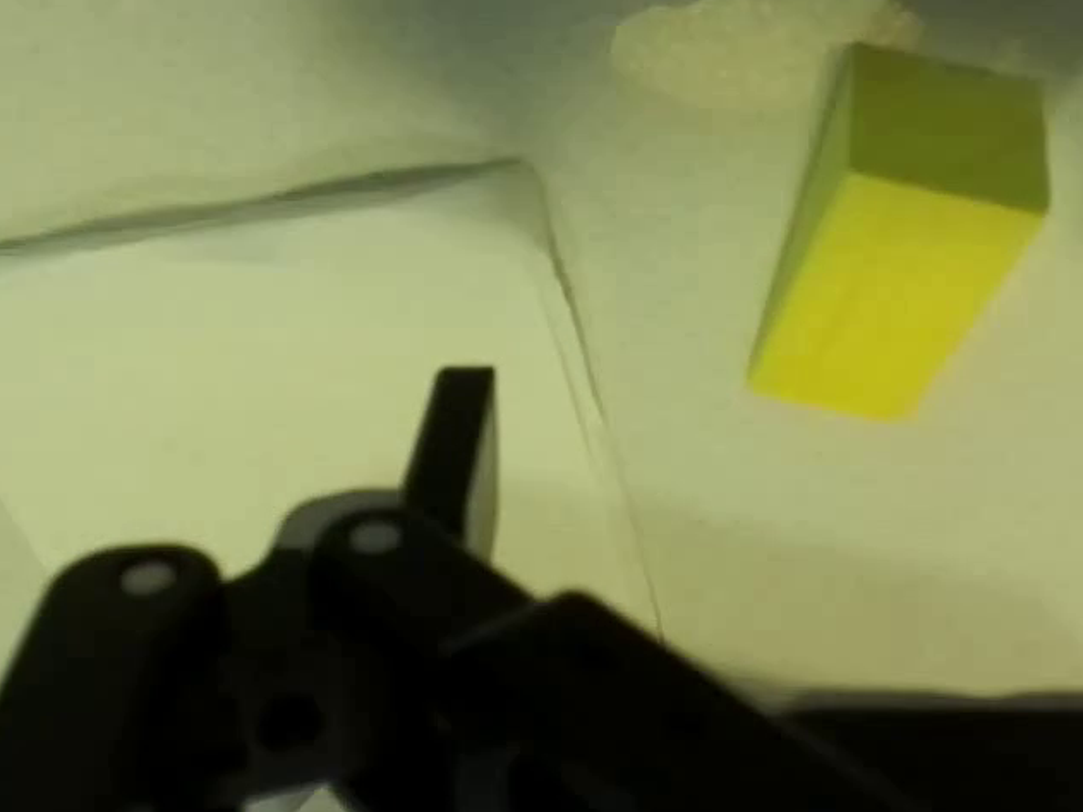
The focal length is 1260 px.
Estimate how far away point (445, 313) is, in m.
0.218
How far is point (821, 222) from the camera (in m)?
0.181
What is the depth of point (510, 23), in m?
0.191
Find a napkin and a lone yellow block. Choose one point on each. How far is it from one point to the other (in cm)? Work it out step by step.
Napkin: at (263, 356), depth ≈ 22.6 cm
Lone yellow block: at (907, 236), depth ≈ 18.0 cm
Offset across the image ≈ 10.6 cm
Depth offset = 22.6 − 18.0 = 4.6 cm
Total distance = √(offset across the image² + depth offset²) = √(10.6² + 4.6²) = 11.6 cm
